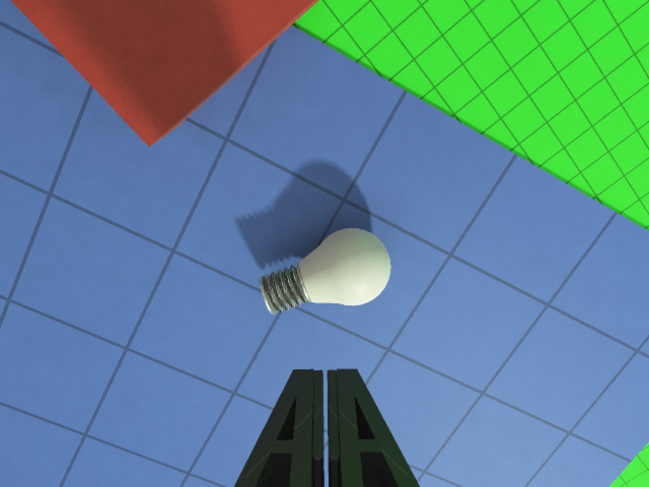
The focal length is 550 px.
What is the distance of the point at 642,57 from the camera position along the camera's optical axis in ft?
0.48

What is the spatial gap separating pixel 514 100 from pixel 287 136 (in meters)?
0.06

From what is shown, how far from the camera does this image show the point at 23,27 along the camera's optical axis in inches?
5.40

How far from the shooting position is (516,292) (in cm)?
16.9

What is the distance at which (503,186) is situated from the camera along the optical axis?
15.7 cm

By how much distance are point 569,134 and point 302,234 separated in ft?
0.27

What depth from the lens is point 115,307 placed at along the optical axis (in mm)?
165

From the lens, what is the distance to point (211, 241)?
15.9 centimetres

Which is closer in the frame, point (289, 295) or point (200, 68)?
point (200, 68)

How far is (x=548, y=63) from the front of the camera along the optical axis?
0.15 m

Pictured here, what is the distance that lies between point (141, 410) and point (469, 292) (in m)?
0.11

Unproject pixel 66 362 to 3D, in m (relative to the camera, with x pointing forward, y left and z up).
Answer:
(0.171, 0.081, -0.037)

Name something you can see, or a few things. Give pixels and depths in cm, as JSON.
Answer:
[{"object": "bulb", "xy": [332, 273], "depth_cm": 14.3}]

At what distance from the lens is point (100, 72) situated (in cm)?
11.6

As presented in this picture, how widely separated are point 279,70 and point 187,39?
0.03m

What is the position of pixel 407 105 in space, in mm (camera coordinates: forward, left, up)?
(148, -22, 37)

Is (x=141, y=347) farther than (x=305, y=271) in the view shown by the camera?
Yes
